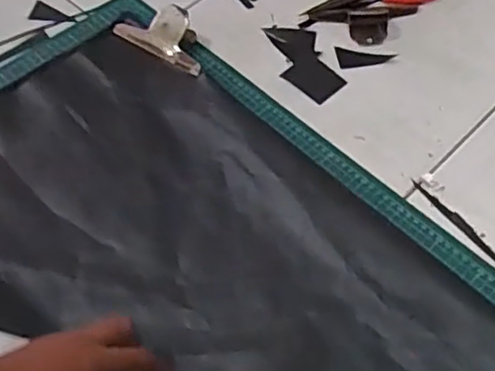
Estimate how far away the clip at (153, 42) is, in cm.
79.5
